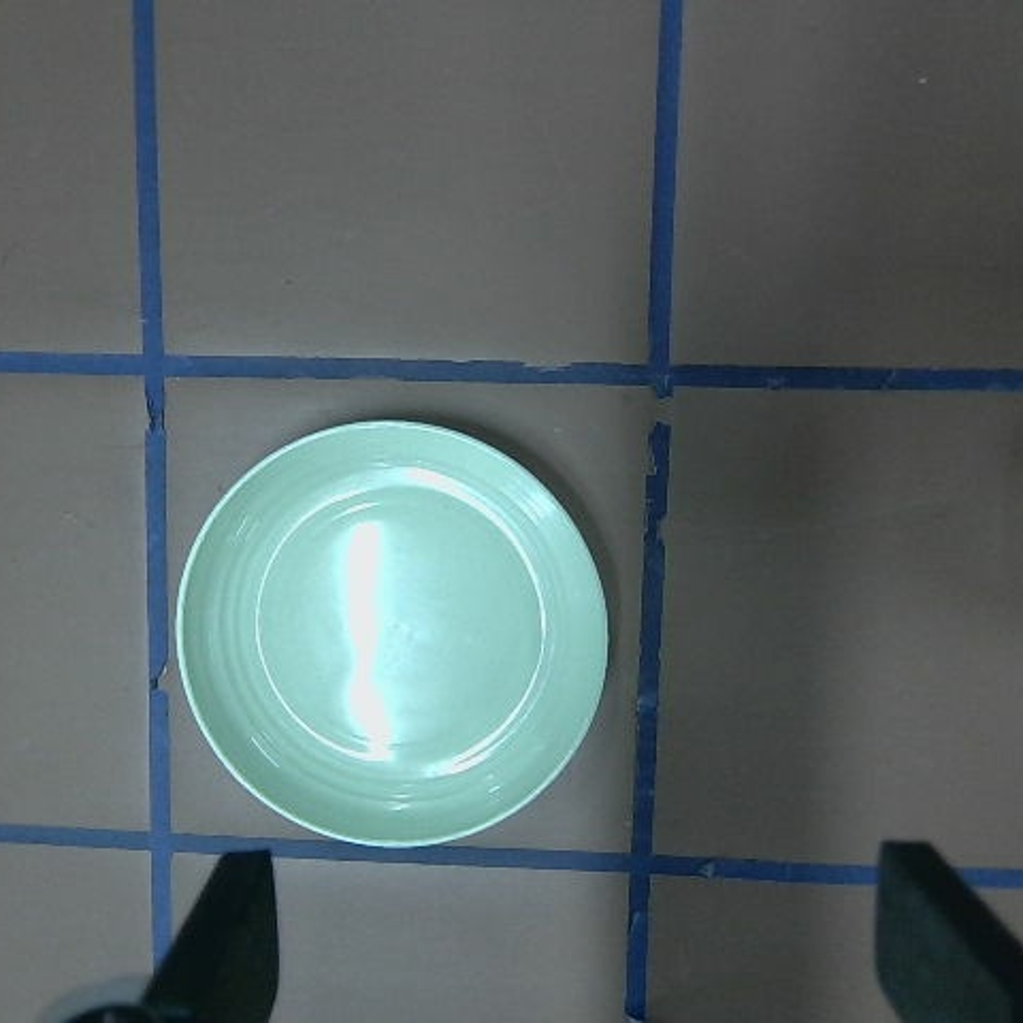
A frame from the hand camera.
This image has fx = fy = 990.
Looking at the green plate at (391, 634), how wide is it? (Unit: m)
0.203
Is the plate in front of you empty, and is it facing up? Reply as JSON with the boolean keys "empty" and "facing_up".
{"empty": true, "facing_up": true}
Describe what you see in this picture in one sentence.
A shiny pale green round plate sits on a grey-brown surface marked with a grid of blue tape, with two dark gripper fingers showing at the bottom edge.
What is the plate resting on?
A grey-brown surface with blue tape lines
